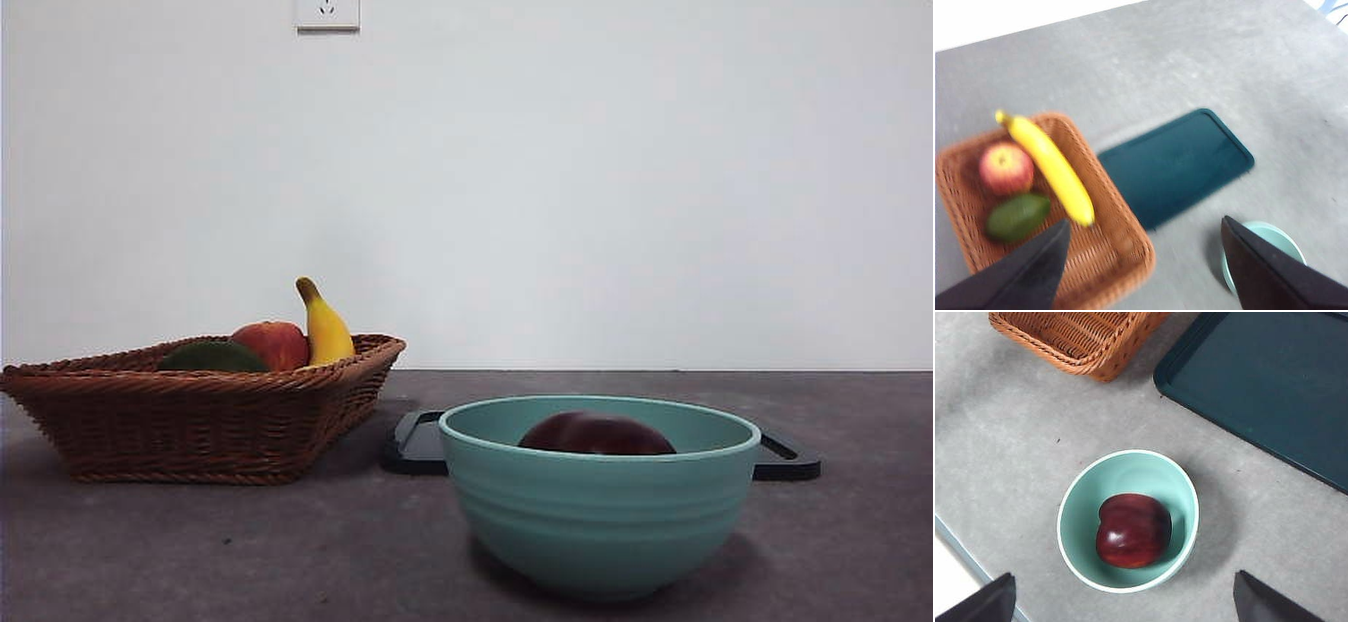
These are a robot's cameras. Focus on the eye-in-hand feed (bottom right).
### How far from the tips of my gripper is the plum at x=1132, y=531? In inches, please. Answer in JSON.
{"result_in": 7.8}

